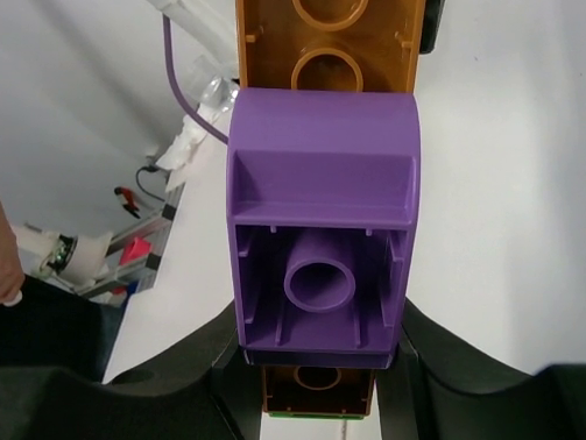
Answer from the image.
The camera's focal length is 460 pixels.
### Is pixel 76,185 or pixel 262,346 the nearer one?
Pixel 262,346

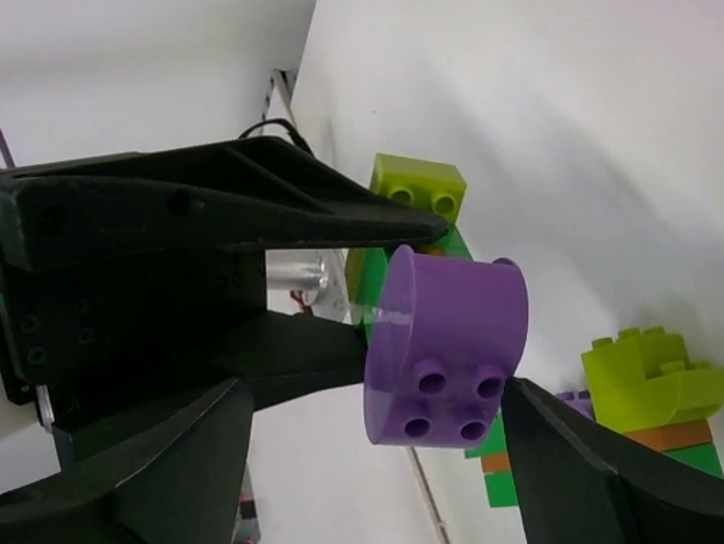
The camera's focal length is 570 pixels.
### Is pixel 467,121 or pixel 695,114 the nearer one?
Pixel 695,114

